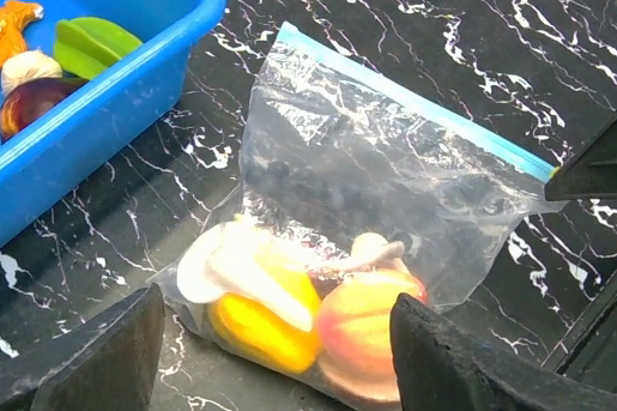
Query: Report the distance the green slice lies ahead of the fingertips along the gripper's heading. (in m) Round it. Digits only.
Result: 0.30
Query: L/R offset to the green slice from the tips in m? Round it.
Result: left by 0.15
